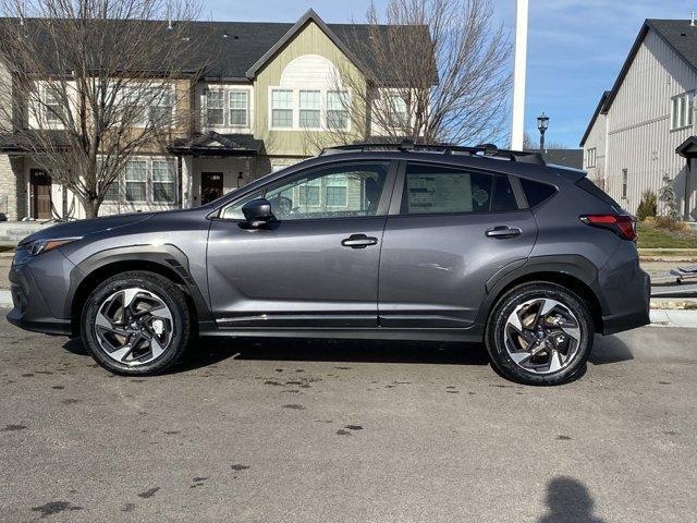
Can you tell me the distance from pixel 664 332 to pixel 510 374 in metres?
3.13

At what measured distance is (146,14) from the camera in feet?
55.0

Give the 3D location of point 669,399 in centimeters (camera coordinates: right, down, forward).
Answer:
(237, 102, 496)

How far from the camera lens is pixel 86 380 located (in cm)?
518

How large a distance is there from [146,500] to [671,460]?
2853 mm

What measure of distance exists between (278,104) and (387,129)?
790cm

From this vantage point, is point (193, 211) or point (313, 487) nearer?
point (313, 487)

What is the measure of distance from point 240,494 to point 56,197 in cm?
2526

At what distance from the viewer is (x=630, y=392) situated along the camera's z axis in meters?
5.13

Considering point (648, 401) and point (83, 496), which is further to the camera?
point (648, 401)

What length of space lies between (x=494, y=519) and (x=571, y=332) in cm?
238

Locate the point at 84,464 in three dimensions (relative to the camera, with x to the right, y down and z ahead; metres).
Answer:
(-1.42, 1.10, 3.62)

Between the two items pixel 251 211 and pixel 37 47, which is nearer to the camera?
pixel 251 211

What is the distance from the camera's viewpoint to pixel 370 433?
4172 millimetres

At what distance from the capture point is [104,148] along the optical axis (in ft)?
58.7

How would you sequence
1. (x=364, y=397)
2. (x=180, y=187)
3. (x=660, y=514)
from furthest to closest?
(x=180, y=187), (x=364, y=397), (x=660, y=514)

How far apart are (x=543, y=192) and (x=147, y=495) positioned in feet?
11.9

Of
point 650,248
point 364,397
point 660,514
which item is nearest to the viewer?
point 660,514

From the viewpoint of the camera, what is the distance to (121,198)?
25.0m

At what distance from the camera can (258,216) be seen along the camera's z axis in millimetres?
5012

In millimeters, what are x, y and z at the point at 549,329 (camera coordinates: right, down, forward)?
(1535, 520, 5137)

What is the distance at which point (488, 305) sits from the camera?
513 cm

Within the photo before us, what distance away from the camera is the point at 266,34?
2872cm
